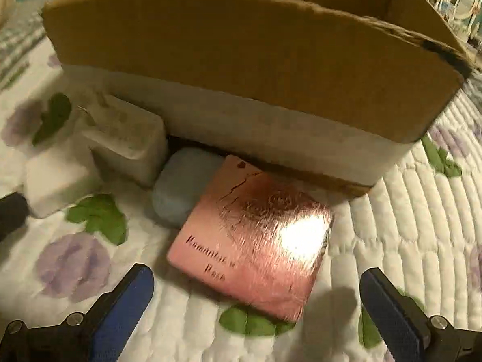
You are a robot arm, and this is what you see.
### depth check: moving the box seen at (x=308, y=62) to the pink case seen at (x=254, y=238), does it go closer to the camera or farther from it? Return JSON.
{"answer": "farther"}

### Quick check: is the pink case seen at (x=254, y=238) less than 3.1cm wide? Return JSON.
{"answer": false}

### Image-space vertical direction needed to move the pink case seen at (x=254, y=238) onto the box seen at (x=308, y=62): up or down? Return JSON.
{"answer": "up"}

